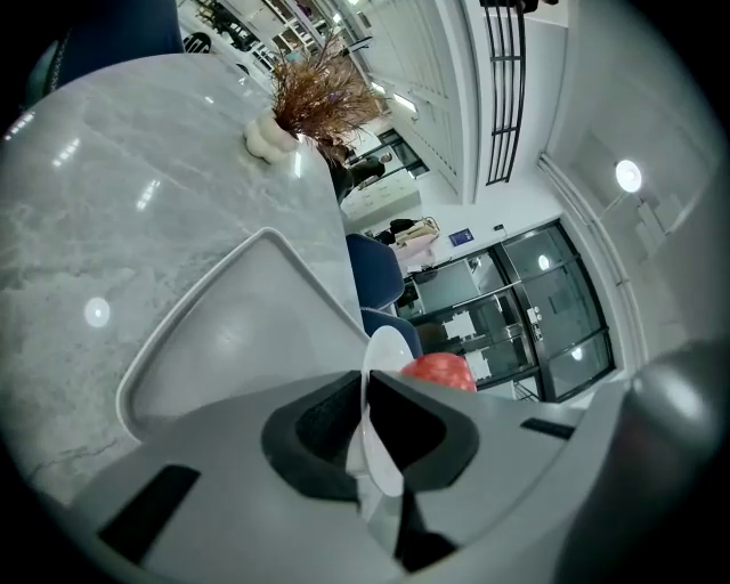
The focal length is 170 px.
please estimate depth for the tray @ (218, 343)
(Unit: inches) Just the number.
5

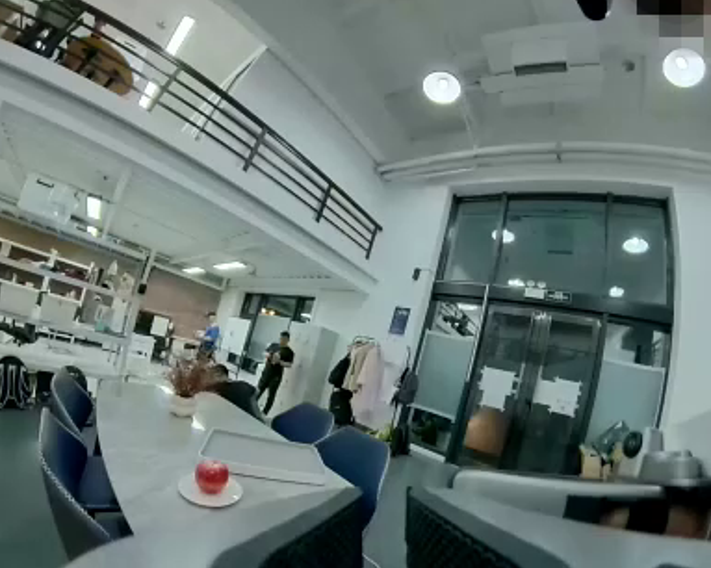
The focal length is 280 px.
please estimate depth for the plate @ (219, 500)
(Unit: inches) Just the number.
19

